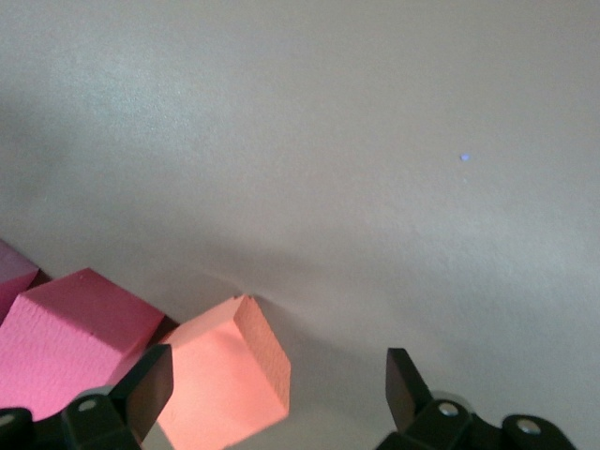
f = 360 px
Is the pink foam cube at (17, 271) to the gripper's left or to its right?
For the pink foam cube at (17, 271), it's left.
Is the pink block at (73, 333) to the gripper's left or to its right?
For the pink block at (73, 333), it's left.
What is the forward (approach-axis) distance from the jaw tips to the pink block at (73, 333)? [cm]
That'd be 1.9 cm.
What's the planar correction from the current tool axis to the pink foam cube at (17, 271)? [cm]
Go 16.8 cm to the left and 3.0 cm up.
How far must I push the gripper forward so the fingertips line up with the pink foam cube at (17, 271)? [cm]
About 6.3 cm along the axis.
